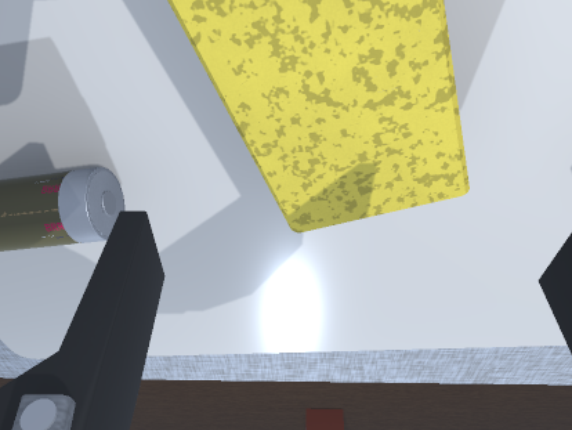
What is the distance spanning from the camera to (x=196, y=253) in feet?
0.851

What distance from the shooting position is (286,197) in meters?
0.178

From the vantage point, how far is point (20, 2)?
161mm

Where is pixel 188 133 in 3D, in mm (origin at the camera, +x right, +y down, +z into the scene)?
(-42, -35, 200)

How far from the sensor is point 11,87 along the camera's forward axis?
0.609 ft

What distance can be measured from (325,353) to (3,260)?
8.46 inches

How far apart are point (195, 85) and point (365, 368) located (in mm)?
257

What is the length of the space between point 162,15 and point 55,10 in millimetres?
38

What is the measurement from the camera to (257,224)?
0.241 meters

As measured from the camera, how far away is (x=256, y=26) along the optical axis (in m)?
0.130

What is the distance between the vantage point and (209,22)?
0.423 ft

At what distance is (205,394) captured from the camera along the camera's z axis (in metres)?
2.248

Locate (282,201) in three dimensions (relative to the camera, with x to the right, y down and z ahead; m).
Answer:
(-0.001, -0.005, 0.180)

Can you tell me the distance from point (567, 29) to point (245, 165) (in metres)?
0.136

